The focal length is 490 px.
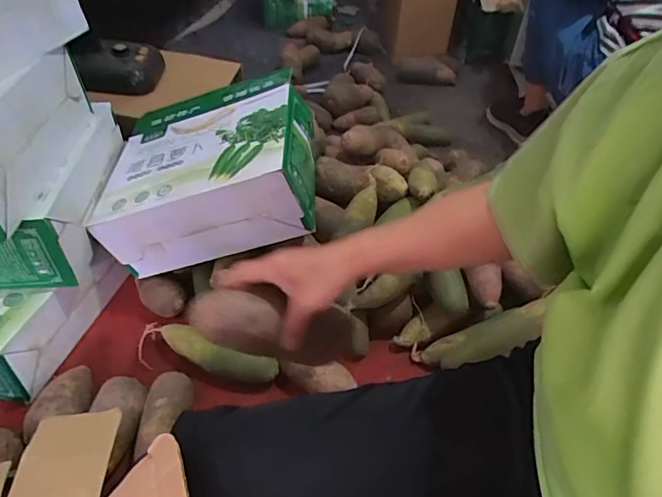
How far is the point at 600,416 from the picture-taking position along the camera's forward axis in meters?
0.25

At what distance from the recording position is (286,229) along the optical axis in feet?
2.66

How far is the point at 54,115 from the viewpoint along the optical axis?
2.566ft

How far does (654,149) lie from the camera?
24.4 centimetres

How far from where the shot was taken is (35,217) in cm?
69.4

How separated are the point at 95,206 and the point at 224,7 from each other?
1446mm

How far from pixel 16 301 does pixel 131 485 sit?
57.5 cm

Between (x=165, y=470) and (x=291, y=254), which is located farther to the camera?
(x=291, y=254)

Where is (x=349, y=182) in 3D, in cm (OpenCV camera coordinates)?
(3.7, -13.3, 97.9)

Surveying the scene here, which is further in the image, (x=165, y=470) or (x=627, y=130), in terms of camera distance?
(x=165, y=470)

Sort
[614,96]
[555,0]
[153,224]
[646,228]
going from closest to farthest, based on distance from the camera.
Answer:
[646,228]
[614,96]
[153,224]
[555,0]

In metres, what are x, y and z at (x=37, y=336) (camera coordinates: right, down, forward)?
(-0.459, 0.137, 0.760)

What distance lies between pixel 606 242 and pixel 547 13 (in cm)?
120.6

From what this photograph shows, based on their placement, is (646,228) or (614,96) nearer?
(646,228)

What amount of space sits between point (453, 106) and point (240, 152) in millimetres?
1122

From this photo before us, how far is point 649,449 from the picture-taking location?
22.3cm

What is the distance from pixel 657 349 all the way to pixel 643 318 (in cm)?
1.5

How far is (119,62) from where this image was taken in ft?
3.72

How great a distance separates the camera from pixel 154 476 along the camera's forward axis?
0.29 metres

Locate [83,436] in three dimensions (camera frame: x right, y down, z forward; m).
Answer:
(-0.195, 0.148, 0.382)

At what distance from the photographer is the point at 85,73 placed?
1.07m

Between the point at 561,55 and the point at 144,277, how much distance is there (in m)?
1.05

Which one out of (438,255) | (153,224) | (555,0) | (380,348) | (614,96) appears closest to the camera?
(614,96)
